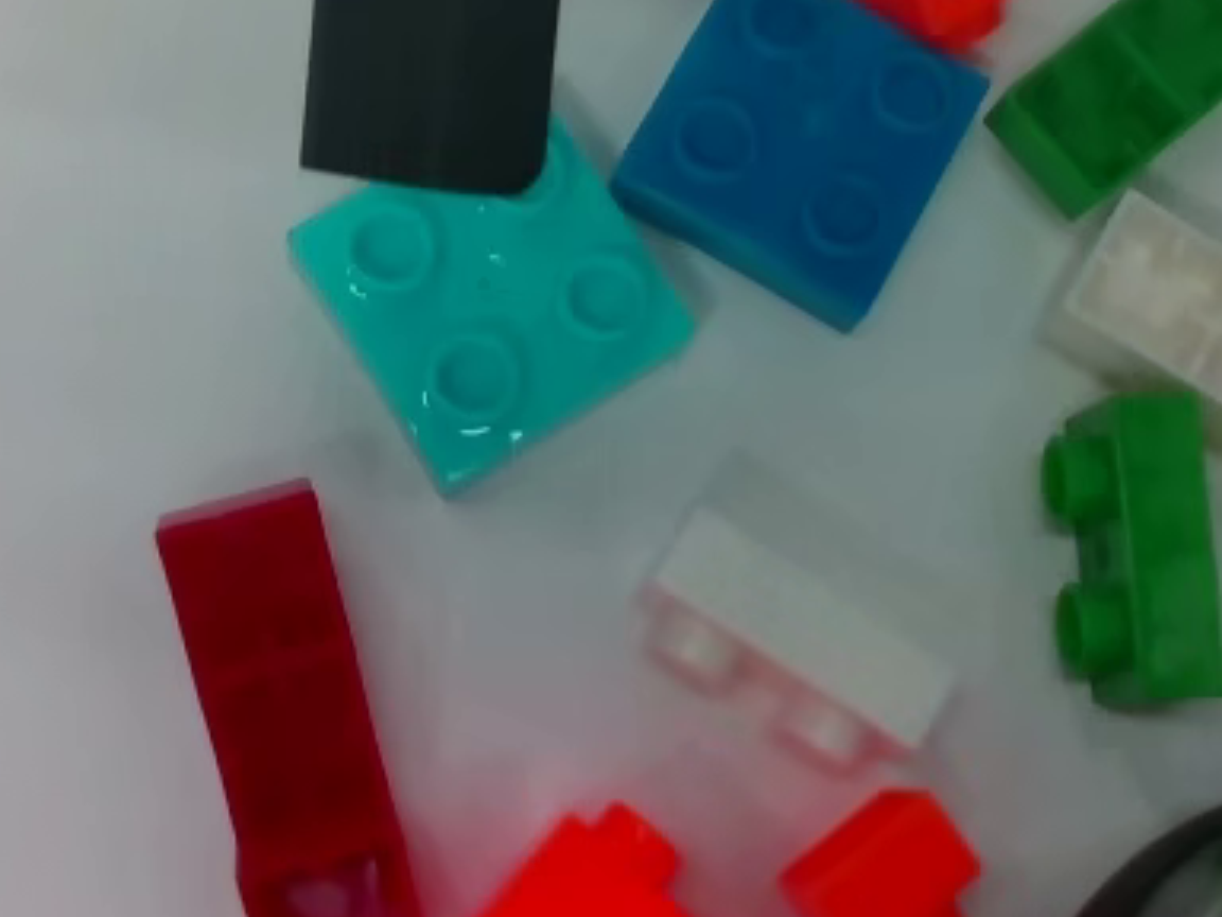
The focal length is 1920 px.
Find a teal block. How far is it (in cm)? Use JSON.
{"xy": [491, 319], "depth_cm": 19.9}
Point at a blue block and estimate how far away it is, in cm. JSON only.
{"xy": [803, 135], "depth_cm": 20.6}
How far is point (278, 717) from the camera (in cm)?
18.6
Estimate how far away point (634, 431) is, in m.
0.205
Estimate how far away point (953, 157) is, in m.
0.209
